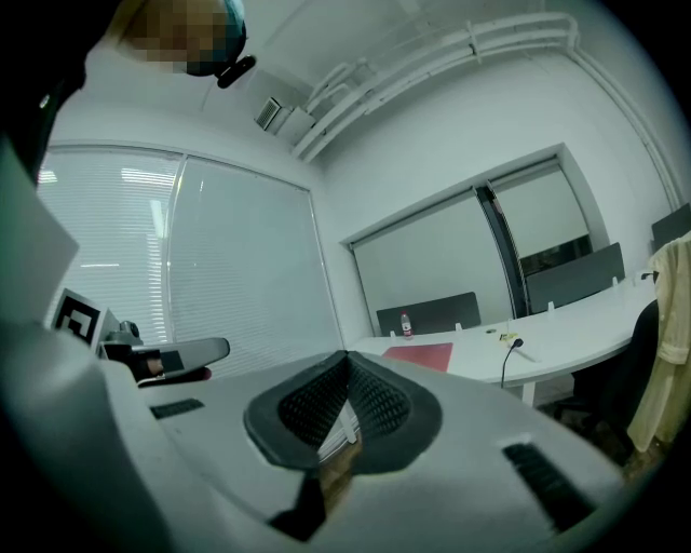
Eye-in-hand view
**Find the depth of the small bottle located at <405, 323>. I need it in m.**
1.18 meters, roughly.

**How far is the spot at <338, 132> from where the picture was taken (m)?**
Looks like 1.46 meters.

**Is the spot at <445, 213> or the spot at <282, 125> the nearer one?**
Looks like the spot at <445, 213>.

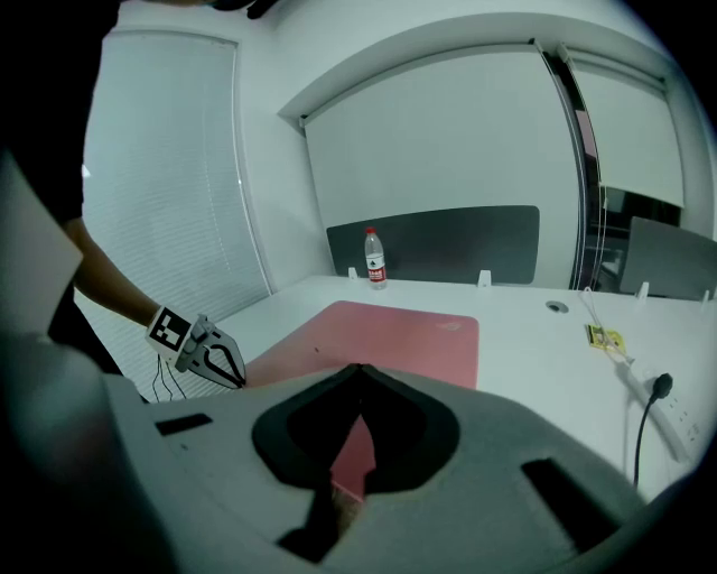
**Find the depth of the spot at <227, 281>. I need it in m.**
0.68 meters, roughly.

**How far is the spot at <245, 261> from where the picture was taken (m)?**
Looks like 0.75 meters.

**Is the spot at <484, 270> or the spot at <251, 275> the nearer one?**
Looks like the spot at <484, 270>.

